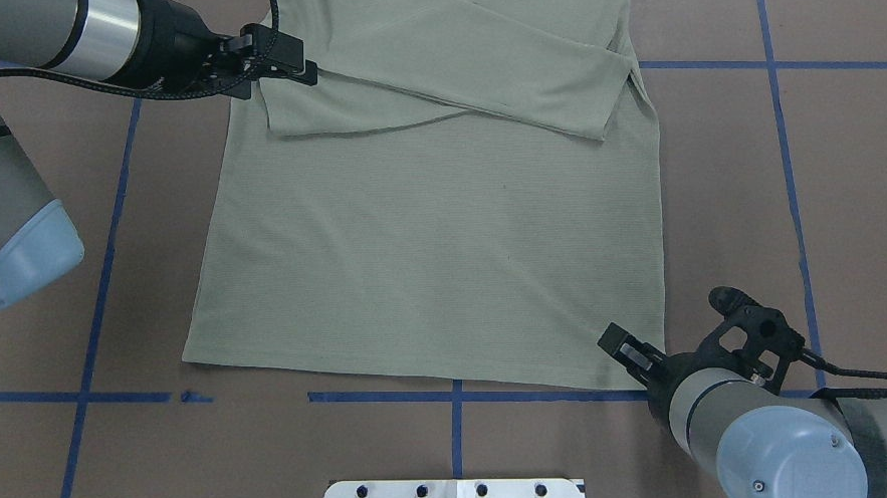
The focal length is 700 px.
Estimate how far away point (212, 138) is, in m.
0.86
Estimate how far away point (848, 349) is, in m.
0.78
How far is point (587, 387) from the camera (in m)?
0.76
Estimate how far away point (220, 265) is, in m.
0.80
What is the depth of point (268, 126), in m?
0.86
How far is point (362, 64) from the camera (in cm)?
89.1
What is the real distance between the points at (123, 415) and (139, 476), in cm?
6.5
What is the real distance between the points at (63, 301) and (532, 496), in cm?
55.6
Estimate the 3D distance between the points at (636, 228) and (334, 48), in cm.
43.6
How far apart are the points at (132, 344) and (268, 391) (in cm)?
16.0
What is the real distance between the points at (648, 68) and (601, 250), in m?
0.25
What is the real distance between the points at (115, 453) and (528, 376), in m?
0.44
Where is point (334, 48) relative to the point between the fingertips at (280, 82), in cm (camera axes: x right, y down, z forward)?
0.3, -6.5, 23.0
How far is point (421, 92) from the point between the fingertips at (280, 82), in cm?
24.4
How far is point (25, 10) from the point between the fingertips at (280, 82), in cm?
25.5
